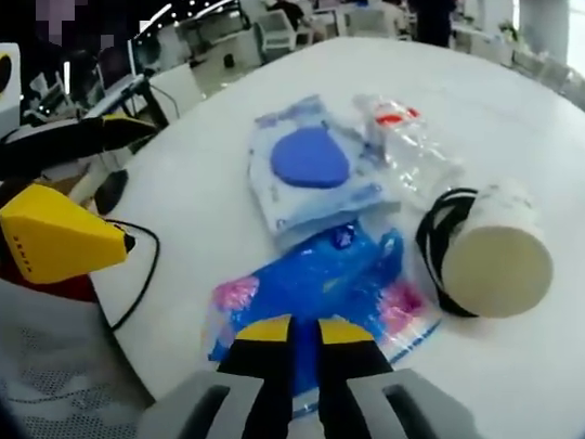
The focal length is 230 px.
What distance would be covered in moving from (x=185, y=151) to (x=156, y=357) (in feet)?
0.986

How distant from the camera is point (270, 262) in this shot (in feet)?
0.584

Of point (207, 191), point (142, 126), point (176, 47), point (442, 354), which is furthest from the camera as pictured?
point (176, 47)

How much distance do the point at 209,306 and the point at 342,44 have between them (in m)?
0.904

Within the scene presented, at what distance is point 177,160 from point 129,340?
0.266 m

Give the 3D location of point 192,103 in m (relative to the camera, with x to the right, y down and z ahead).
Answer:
(-0.861, -0.978, 1.645)

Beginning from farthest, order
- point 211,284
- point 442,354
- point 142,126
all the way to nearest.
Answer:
point 211,284 > point 142,126 > point 442,354

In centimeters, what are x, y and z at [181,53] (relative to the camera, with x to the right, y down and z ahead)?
(-262.1, -380.6, 383.1)

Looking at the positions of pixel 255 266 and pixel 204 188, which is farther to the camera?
pixel 204 188

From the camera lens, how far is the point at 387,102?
0.654ft

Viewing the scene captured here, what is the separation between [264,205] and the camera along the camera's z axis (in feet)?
0.645

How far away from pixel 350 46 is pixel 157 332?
914 millimetres

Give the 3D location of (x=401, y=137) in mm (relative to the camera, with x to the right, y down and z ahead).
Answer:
(93, -71, 173)

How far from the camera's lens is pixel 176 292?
17.8 centimetres

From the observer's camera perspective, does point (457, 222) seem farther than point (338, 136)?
No

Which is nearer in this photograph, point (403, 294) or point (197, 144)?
point (403, 294)

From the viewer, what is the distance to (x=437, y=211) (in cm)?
16.2

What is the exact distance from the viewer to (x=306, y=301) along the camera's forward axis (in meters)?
0.138

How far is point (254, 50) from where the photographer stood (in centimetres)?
327.5

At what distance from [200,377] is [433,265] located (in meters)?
0.155

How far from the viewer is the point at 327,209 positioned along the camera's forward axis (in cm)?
17.7

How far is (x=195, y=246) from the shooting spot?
8.07 inches

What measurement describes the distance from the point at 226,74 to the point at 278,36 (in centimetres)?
212.3
